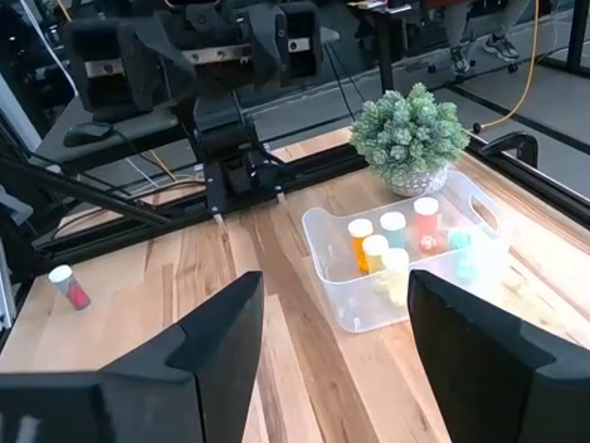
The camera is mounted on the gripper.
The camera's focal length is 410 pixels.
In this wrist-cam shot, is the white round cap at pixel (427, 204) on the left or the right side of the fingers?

It's right for the white round cap at pixel (427, 204).

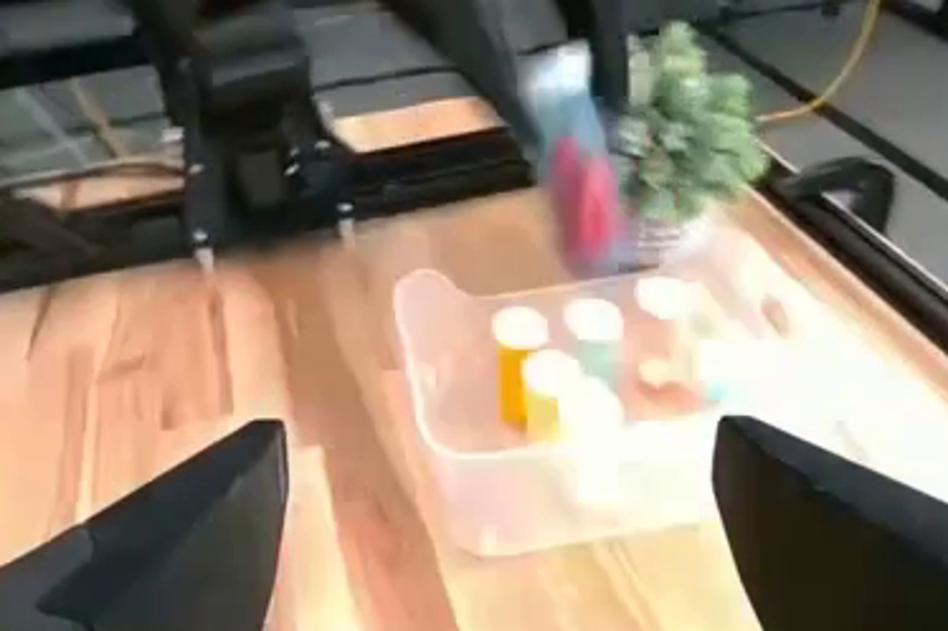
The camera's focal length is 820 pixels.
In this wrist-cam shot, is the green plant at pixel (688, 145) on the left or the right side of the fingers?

It's right for the green plant at pixel (688, 145).

